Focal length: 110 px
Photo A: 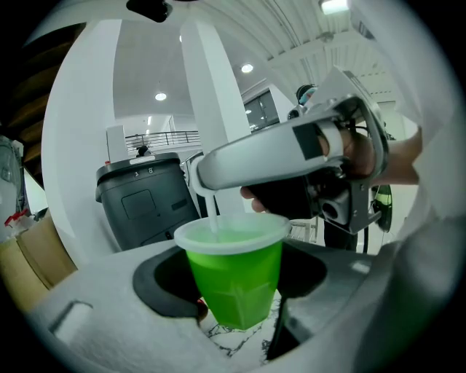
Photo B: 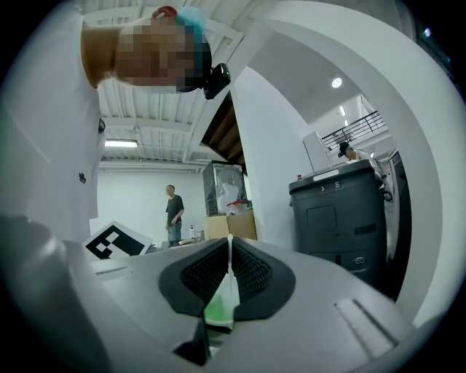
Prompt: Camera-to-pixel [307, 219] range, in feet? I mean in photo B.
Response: 1.8 ft

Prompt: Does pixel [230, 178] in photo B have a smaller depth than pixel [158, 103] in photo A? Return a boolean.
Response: True

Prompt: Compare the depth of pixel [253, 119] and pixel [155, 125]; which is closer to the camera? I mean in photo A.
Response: Pixel [155, 125]

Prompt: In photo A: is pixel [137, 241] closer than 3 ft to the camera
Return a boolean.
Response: True

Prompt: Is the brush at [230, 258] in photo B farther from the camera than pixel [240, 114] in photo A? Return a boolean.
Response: False

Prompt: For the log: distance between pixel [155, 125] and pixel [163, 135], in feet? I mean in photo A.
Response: 2.0 ft

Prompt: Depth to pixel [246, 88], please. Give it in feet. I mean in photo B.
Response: 3.8 ft

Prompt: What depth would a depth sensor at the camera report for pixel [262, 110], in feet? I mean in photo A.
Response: 14.9 ft

